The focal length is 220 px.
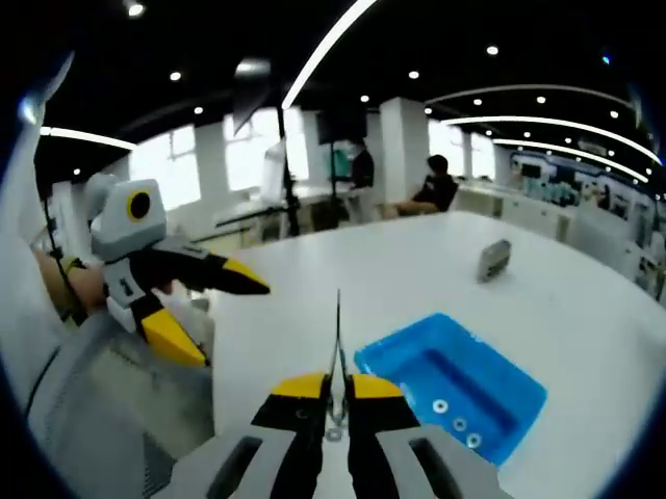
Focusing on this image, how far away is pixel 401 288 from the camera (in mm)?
399

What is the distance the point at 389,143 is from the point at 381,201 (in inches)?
48.72

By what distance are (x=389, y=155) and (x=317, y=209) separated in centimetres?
200.9

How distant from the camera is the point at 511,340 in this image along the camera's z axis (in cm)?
23.1

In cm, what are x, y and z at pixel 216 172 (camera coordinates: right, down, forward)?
(-215.0, -169.6, 329.7)

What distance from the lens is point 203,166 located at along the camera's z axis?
3.162 meters

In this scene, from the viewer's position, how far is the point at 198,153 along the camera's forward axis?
3031 millimetres

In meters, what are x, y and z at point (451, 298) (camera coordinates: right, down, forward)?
(0.202, 0.058, 0.347)

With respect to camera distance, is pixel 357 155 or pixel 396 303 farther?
pixel 357 155

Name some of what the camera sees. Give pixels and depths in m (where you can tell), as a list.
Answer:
- tweezers (338, 338)
- container (458, 375): 0.201 m

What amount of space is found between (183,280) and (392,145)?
4076 mm

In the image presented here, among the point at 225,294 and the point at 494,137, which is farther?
the point at 494,137

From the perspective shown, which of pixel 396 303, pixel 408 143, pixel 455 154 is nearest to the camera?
pixel 396 303

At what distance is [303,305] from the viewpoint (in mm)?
374

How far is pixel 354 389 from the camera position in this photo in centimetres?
8.6

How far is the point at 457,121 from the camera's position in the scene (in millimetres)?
3783

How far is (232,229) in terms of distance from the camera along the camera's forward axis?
3.784 meters

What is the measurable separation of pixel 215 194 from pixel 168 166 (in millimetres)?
1194
